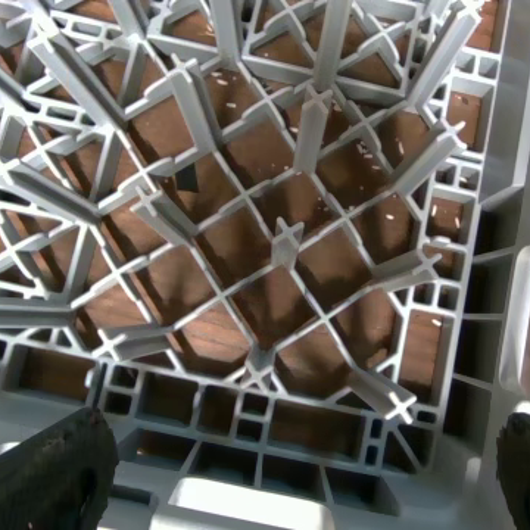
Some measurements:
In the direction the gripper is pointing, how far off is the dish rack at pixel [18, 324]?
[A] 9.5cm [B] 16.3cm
[A]
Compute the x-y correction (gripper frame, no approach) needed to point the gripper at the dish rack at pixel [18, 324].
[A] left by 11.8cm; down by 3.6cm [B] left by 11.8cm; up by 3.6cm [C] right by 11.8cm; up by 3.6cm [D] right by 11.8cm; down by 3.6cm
[A]
